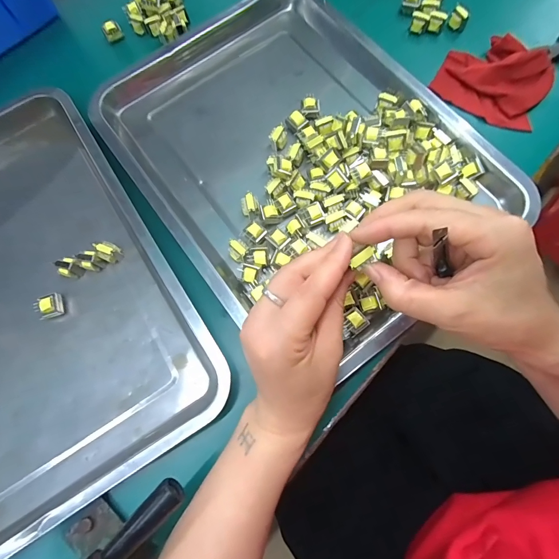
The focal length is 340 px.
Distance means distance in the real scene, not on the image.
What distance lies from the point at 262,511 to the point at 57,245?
0.997 ft

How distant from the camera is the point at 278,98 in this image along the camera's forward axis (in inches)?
14.84

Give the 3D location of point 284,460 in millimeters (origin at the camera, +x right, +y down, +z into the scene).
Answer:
(4, 120, 226)

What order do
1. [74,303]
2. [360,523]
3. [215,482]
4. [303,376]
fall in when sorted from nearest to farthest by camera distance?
[303,376] < [215,482] < [74,303] < [360,523]

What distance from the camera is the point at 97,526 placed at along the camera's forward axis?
269 mm

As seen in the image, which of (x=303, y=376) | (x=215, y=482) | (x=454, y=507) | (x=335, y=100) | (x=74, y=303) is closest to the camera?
(x=303, y=376)

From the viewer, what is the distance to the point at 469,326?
0.193m

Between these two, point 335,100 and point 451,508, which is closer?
point 451,508

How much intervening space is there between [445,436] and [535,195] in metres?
0.327

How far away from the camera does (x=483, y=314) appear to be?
190mm

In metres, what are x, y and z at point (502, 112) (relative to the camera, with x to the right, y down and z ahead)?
(0.231, -0.173, 0.352)

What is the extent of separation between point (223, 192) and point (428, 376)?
1.232ft

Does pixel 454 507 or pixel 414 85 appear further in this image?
pixel 414 85

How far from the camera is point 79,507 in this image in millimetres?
258

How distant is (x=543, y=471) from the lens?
15.43 inches

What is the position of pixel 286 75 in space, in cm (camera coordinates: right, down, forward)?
(0.7, -22.8, 38.1)

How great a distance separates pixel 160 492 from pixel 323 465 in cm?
33.0

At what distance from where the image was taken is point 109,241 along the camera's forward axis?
32.4 centimetres

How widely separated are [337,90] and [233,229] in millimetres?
194

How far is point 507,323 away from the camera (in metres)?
0.187

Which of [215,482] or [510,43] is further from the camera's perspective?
[510,43]

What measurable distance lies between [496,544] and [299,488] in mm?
302

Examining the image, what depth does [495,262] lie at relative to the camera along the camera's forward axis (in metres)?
0.181
